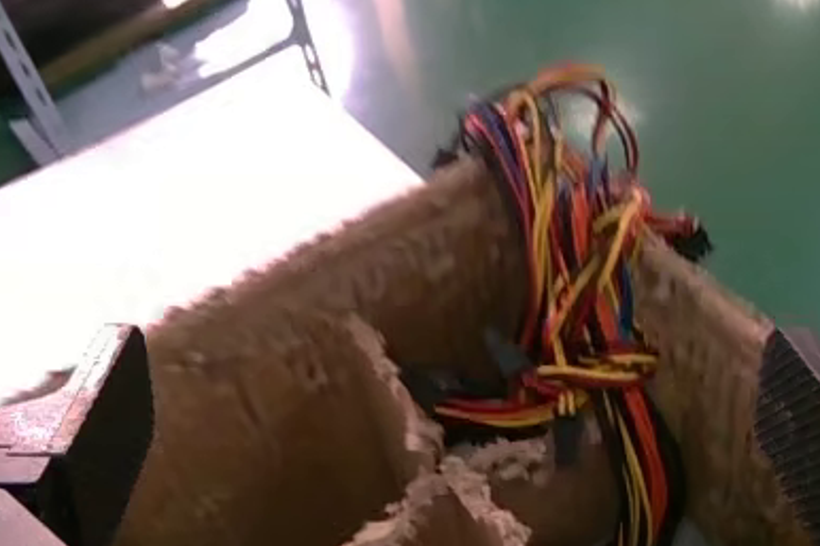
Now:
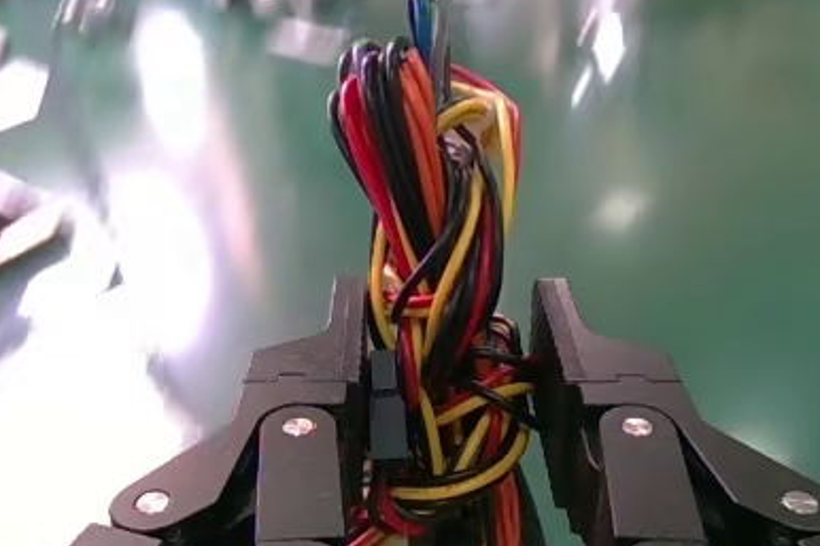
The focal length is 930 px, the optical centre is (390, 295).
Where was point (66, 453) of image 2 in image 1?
[283, 159]
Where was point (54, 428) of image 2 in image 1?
[269, 137]
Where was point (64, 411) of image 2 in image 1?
[278, 122]
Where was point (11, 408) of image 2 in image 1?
[228, 120]
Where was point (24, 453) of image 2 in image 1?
[244, 158]
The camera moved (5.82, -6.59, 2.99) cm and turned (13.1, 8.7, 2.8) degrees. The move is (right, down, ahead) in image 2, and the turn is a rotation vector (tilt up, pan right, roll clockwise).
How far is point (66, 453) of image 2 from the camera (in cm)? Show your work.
Match in image 1: (283, 159)
Lens distortion: small
With the camera's turn undone = (283, 159) rotated by (-13.1, -8.7, -2.8) degrees = (135, 381)
Shift in y = 381 - 453 = -72 px
Pixels from centre = 381 - 295 = 86 px
Depth = (focal length * move down - pixels from centre * move ahead) / shift = (930 * (-6.59) - 86 * 2.99) / (-72) = (-6128.7 - 257.14) / (-72) = -6385.84 / (-72) = 88.7 cm
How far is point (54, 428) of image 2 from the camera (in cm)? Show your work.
Match in image 1: (269, 137)
Lens distortion: small
With the camera's turn undone = (269, 137) rotated by (-13.1, -8.7, -2.8) degrees = (121, 360)
Shift in y = 360 - 428 = -68 px
Pixels from centre = 360 - 295 = 65 px
Depth = (focal length * move down - pixels from centre * move ahead) / shift = (930 * (-6.59) - 65 * 2.99) / (-68) = (-6128.7 - 194.35) / (-68) = -6323.05 / (-68) = 93.0 cm
